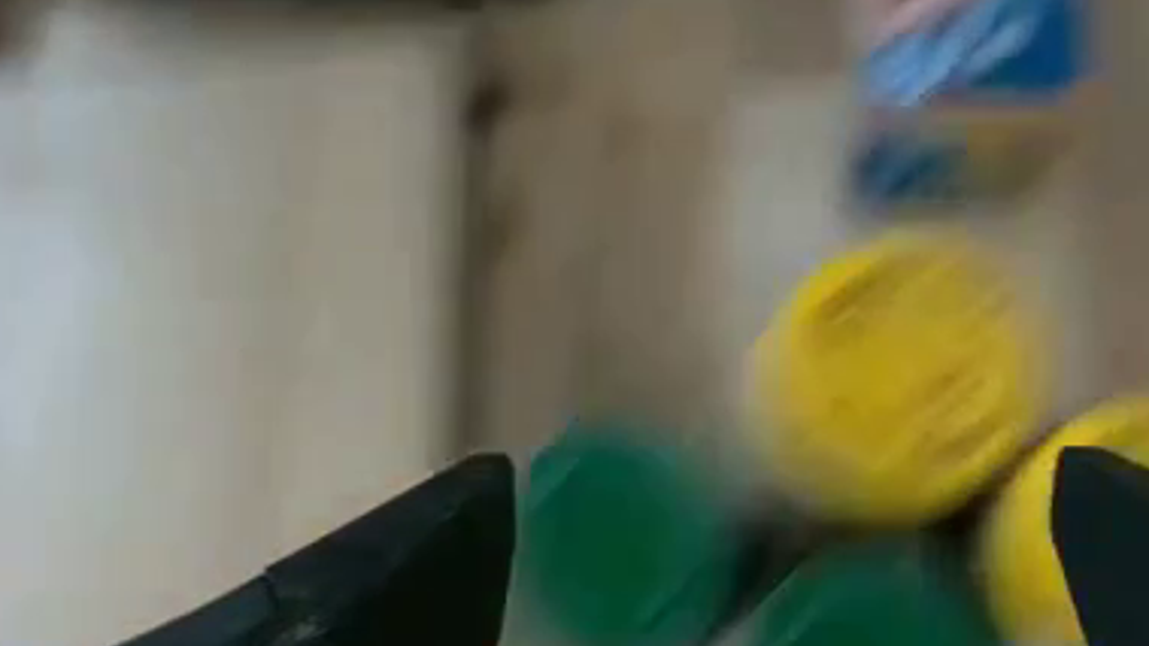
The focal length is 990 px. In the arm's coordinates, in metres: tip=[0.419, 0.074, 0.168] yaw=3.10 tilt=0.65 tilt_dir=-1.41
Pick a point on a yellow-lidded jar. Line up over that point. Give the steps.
Yellow-lidded jar: pixel (901, 347)
Where the gripper would land: (820, 561)
Offset right in the image: about 0.020 m
Offset up in the image: about 0.037 m
Image right, in the arm's axes = (cos(yaw), sin(yaw)) = (cos(3.10), sin(3.10)) = (-0.999, 0.042)
Image up, in the arm's axes = (-sin(yaw), cos(yaw)) = (-0.042, -0.999)
Move = offset right * image right + offset up * image up = 0.020 * (-0.999, 0.042) + 0.037 * (-0.042, -0.999) = (-0.022, -0.036) m
New position = tip + move = (0.419, 0.074) + (-0.022, -0.036) = (0.397, 0.038) m
Distance to move = sqrt((-0.022)^2 + (-0.036)^2) = 0.042 m
Lined up to begin with (within 0.02 m)? 0.042 >= 0.02, so no
